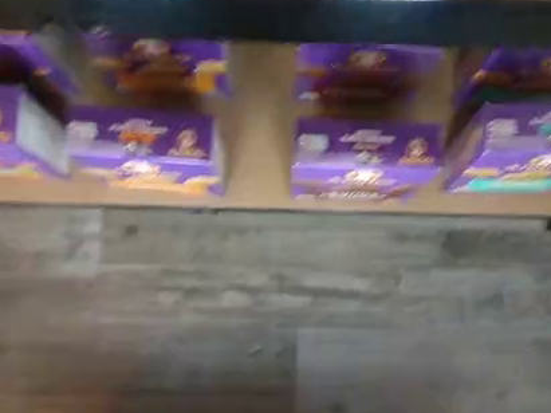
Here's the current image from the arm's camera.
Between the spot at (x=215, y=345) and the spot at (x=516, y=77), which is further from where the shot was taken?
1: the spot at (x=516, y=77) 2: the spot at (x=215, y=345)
2
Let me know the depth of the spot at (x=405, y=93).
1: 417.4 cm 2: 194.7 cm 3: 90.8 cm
3
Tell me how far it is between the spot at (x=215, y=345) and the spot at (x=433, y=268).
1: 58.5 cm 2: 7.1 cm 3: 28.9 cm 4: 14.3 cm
3
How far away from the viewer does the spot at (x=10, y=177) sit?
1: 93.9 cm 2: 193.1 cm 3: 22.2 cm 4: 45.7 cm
1
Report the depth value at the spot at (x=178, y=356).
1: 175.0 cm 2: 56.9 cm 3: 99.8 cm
3
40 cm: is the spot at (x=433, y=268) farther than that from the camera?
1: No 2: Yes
2
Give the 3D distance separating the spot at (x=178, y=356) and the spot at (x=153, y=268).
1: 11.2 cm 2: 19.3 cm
1
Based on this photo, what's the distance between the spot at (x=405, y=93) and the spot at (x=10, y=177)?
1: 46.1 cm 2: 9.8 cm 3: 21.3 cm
1
